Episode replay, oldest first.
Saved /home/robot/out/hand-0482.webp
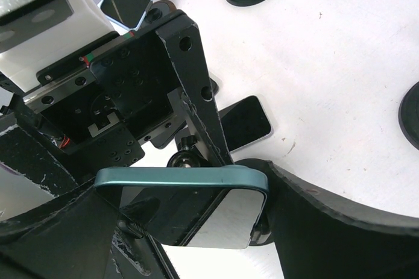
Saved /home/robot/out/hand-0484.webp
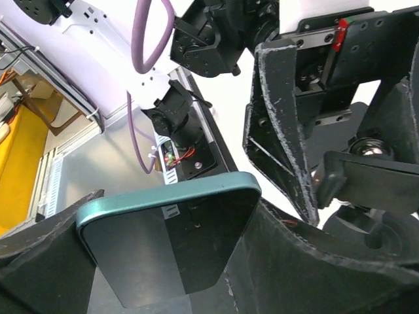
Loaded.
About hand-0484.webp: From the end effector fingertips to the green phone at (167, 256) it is 3.3 centimeters.
